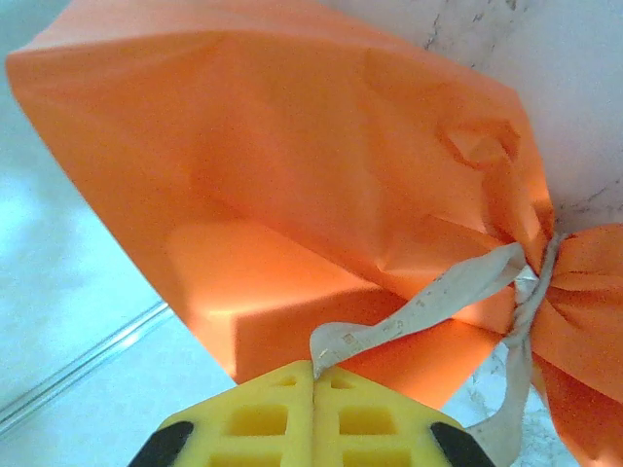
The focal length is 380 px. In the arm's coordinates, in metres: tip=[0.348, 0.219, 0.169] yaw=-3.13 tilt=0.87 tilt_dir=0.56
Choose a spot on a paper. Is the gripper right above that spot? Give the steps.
Paper: at (293, 165)
Going straight down, the gripper lands at: (390, 310)
Offset right in the image ~ -0.053 m
Offset up in the image ~ 0.015 m
Image right, in the arm's axes = (cos(yaw), sin(yaw)) = (cos(-3.13), sin(-3.13)) = (-1.000, -0.012)
Image up, in the arm's axes = (-sin(yaw), cos(yaw)) = (0.012, -1.000)
Move = offset right * image right + offset up * image up = -0.053 * (-1.000, -0.012) + 0.015 * (0.012, -1.000) = (0.053, -0.014) m
New position = tip + move = (0.348, 0.219) + (0.053, -0.014) = (0.401, 0.205) m
Distance to move = sqrt(0.053**2 + (-0.014)**2) = 0.055 m
Lined up (within 0.02 m)? 0.055 >= 0.02, so no
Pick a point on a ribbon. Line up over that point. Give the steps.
Ribbon: at (438, 293)
Going straight down, the gripper lands at: (390, 310)
Offset right in the image ~ 0.005 m
Offset up in the image ~ -0.009 m, after correcting for the viewing angle (in raw pixels, the point is above the landing spot)
Image right, in the arm's axes = (cos(yaw), sin(yaw)) = (cos(-3.13), sin(-3.13)) = (-1.000, -0.012)
Image up, in the arm's axes = (-sin(yaw), cos(yaw)) = (0.012, -1.000)
Move = offset right * image right + offset up * image up = 0.005 * (-1.000, -0.012) + (-0.009) * (0.012, -1.000) = (-0.005, 0.009) m
New position = tip + move = (0.348, 0.219) + (-0.005, 0.009) = (0.343, 0.228) m
Distance to move = sqrt((-0.005)**2 + 0.009**2) = 0.010 m
Already lined up (within 0.02 m)? 0.010 < 0.02, so yes
